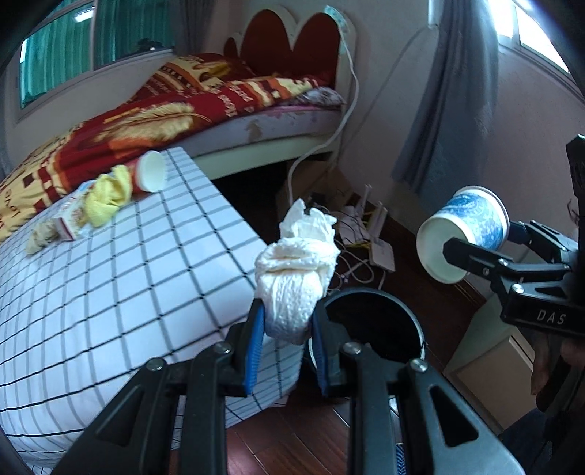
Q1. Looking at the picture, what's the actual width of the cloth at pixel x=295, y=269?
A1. 4.2 centimetres

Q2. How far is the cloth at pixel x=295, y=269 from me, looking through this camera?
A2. 11.8 centimetres

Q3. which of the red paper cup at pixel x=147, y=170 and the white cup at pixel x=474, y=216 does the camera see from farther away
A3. the red paper cup

